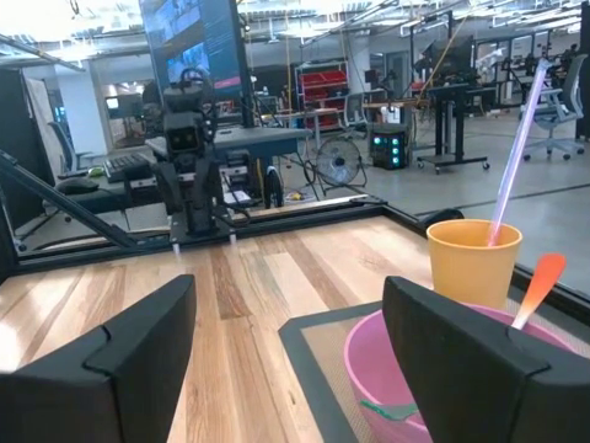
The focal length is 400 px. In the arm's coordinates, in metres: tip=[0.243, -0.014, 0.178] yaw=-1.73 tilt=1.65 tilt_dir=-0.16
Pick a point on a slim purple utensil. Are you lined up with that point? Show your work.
Slim purple utensil: at (520, 140)
Where the gripper would land if lowered straight down: below the image
Offset right in the image ≈ 0.249 m
Offset up in the image ≈ 0.297 m
Image right, in the arm's axes = (cos(yaw), sin(yaw)) = (cos(-1.73), sin(-1.73)) = (-0.159, -0.987)
Image up, in the arm's axes = (-sin(yaw), cos(yaw)) = (0.987, -0.159)
Move = offset right × image right + offset up × image up = 0.249 × (-0.159, -0.987) + 0.297 × (0.987, -0.159) = (0.254, -0.293) m
Goal = tip + move = (0.243, -0.014) + (0.254, -0.293) = (0.497, -0.307) m
Length of the move = √(0.254² + (-0.293)²) = 0.388 m
Lined up (within 0.02 m)? 0.388 ≥ 0.02, so no
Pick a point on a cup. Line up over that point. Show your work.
Cup: at (471, 265)
Where the gripper would land if lowered straight down: below the image
Offset right in the image ≈ 0.176 m
Offset up in the image ≈ 0.240 m
Image right, in the arm's axes = (cos(yaw), sin(yaw)) = (cos(-1.73), sin(-1.73)) = (-0.159, -0.987)
Image up, in the arm's axes = (-sin(yaw), cos(yaw)) = (0.987, -0.159)
Move = offset right × image right + offset up × image up = 0.176 × (-0.159, -0.987) + 0.240 × (0.987, -0.159) = (0.209, -0.212) m
Goal = tip + move = (0.243, -0.014) + (0.209, -0.212) = (0.452, -0.226) m
Length of the move = √(0.209² + (-0.212)²) = 0.298 m
Lined up already (within 0.02 m)? 0.298 ≥ 0.02, so no
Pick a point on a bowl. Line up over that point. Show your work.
Bowl: at (376, 375)
Where the gripper would land if lowered straight down: below the image
Offset right in the image ≈ 0.069 m
Offset up in the image ≈ 0.170 m
Image right, in the arm's axes = (cos(yaw), sin(yaw)) = (cos(-1.73), sin(-1.73)) = (-0.159, -0.987)
Image up, in the arm's axes = (-sin(yaw), cos(yaw)) = (0.987, -0.159)
Move = offset right × image right + offset up × image up = 0.069 × (-0.159, -0.987) + 0.170 × (0.987, -0.159) = (0.157, -0.095) m
Goal = tip + move = (0.243, -0.014) + (0.157, -0.095) = (0.400, -0.109) m
Length of the move = √(0.157² + (-0.095)²) = 0.184 m
Lined up already (within 0.02 m)? 0.184 ≥ 0.02, so no
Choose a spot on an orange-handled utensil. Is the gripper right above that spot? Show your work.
Orange-handled utensil: at (551, 265)
Where the gripper would land if lowered straight down: below the image
Offset right in the image ≈ 0.216 m
Offset up in the image ≈ 0.196 m
Image right, in the arm's axes = (cos(yaw), sin(yaw)) = (cos(-1.73), sin(-1.73)) = (-0.159, -0.987)
Image up, in the arm's axes = (-sin(yaw), cos(yaw)) = (0.987, -0.159)
Move = offset right × image right + offset up × image up = 0.216 × (-0.159, -0.987) + 0.196 × (0.987, -0.159) = (0.159, -0.244) m
Goal = tip + move = (0.243, -0.014) + (0.159, -0.244) = (0.402, -0.258) m
Length of the move = √(0.159² + (-0.244)²) = 0.291 m
Lined up (within 0.02 m)? 0.291 ≥ 0.02, so no
